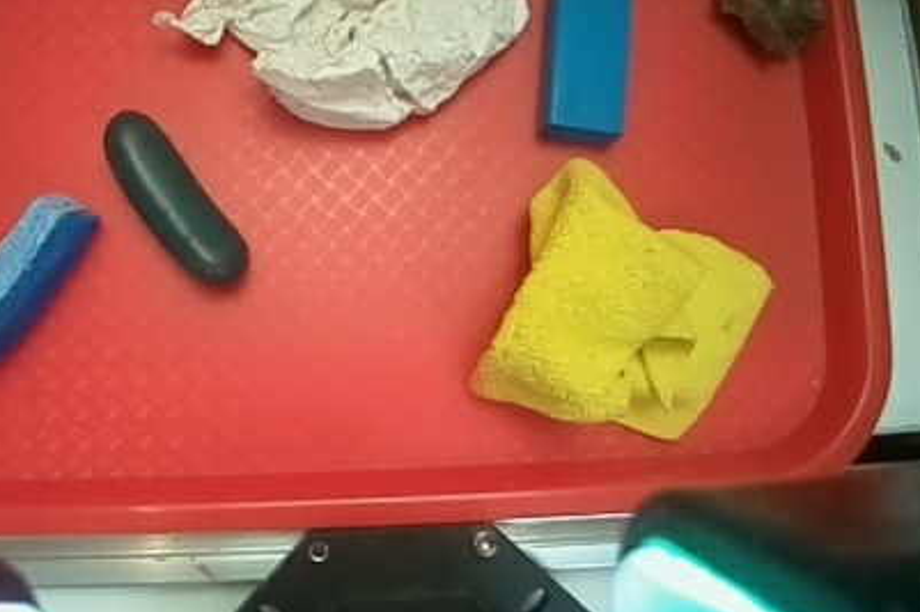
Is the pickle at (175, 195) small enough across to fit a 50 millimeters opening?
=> Yes.
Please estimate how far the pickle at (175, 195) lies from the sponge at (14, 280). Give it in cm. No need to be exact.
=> approx 6 centimeters
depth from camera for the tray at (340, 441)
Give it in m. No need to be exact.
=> Close to 0.29 meters.
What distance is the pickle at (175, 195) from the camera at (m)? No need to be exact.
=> I'd estimate 0.27 meters.
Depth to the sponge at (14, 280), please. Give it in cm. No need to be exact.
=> Around 26 centimeters.
